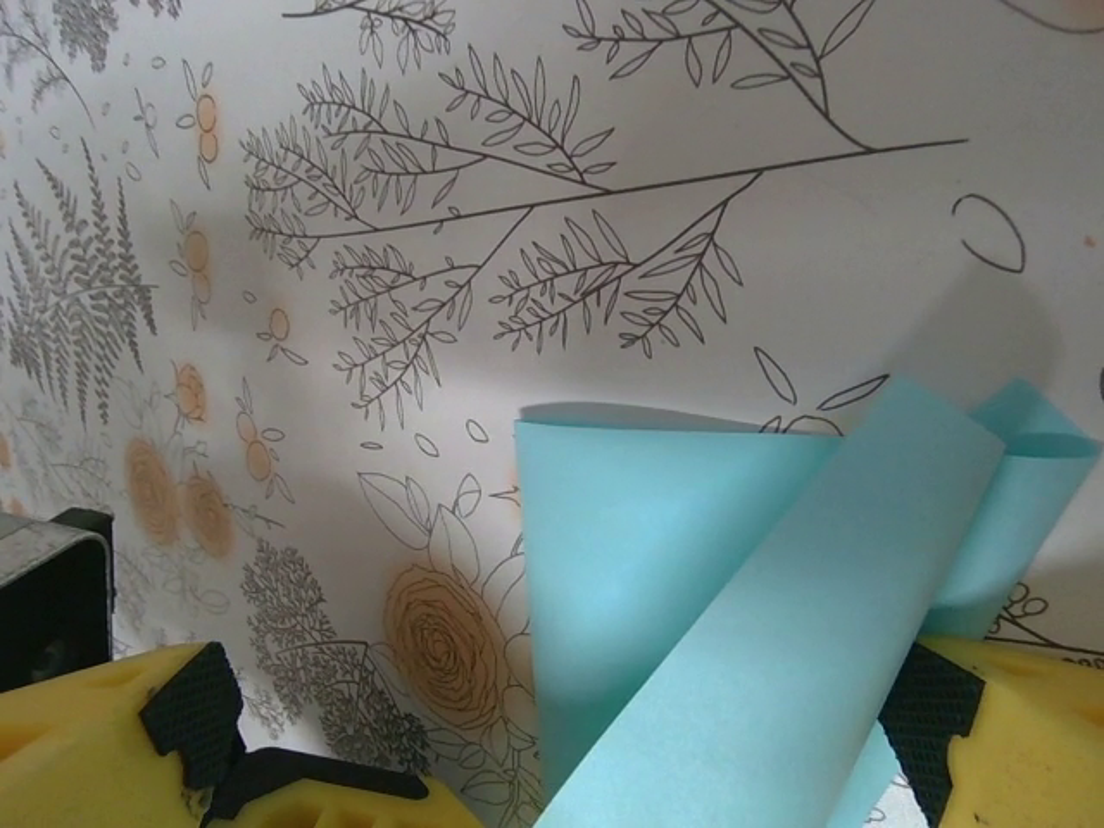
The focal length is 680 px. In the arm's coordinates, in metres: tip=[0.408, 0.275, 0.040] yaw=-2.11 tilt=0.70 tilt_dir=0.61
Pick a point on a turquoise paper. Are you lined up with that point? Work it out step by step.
Turquoise paper: at (765, 699)
Spot straight below the gripper: (652, 606)
Error right in the picture ~ 0.023 m
Error up in the picture ~ -0.004 m
Picture right, in the arm's axes = (cos(yaw), sin(yaw)) = (cos(-2.11), sin(-2.11)) = (-0.513, -0.858)
Picture up, in the arm's axes = (-sin(yaw), cos(yaw)) = (0.858, -0.513)
Move = error right * picture right + error up * picture up = 0.023 * (-0.513, -0.858) + (-0.004) * (0.858, -0.513) = (-0.015, -0.018) m
Target = tip + move = (0.408, 0.275) + (-0.015, -0.018) = (0.393, 0.257) m
Length of the move = sqrt((-0.015)**2 + (-0.018)**2) = 0.023 m
Lined up (within 0.02 m)? 0.023 >= 0.02, so no
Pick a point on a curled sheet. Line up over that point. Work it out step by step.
Curled sheet: at (646, 521)
Spot straight below the gripper: (652, 606)
Error right in the picture ~ -0.001 m
Error up in the picture ~ 0.015 m
Picture right, in the arm's axes = (cos(yaw), sin(yaw)) = (cos(-2.11), sin(-2.11)) = (-0.513, -0.858)
Picture up, in the arm's axes = (-sin(yaw), cos(yaw)) = (0.858, -0.513)
Move = error right * picture right + error up * picture up = -0.001 * (-0.513, -0.858) + 0.015 * (0.858, -0.513) = (0.013, -0.007) m
Target = tip + move = (0.408, 0.275) + (0.013, -0.007) = (0.421, 0.268) m
Length of the move = sqrt(0.013**2 + (-0.007)**2) = 0.015 m
Lined up to begin with (within 0.02 m)? 0.015 < 0.02, so yes
